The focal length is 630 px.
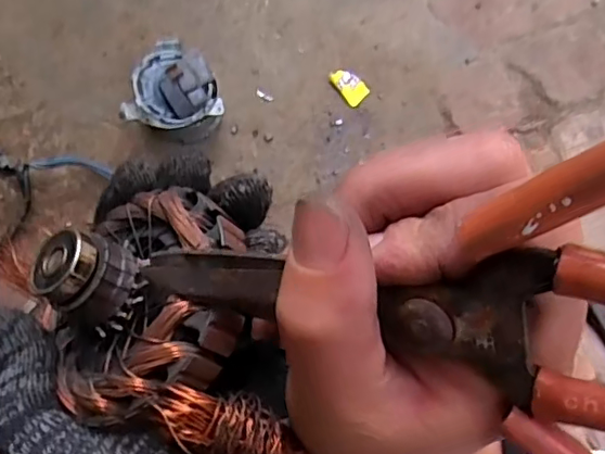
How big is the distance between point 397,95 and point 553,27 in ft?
0.792

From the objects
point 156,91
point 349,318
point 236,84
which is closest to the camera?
point 349,318

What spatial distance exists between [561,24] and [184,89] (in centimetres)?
52.8

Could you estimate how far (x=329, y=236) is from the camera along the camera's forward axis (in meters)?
0.129

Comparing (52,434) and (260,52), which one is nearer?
(52,434)

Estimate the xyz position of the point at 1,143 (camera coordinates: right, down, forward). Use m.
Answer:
(-0.391, -0.108, 0.823)

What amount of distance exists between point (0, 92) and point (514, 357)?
87.3 centimetres

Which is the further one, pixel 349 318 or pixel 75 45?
pixel 75 45

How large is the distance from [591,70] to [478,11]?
17.3 centimetres

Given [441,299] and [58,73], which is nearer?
[441,299]

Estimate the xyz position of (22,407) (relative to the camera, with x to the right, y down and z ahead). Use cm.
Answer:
(-8.3, 5.4, 18.8)

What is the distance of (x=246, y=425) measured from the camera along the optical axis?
6.84 inches

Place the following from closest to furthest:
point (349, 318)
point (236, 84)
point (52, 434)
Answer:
point (349, 318) → point (52, 434) → point (236, 84)

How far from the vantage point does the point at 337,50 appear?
0.872m

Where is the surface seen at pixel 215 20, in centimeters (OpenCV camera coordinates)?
(-12.2, -28.8, 88.2)

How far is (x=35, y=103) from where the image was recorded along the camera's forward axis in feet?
2.772

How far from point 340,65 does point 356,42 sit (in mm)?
41

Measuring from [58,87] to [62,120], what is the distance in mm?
50

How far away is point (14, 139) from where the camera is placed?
0.827 meters

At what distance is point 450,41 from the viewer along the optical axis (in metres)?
0.877

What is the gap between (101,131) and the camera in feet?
2.739

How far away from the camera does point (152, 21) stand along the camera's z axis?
880 mm

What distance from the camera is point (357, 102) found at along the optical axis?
848 millimetres
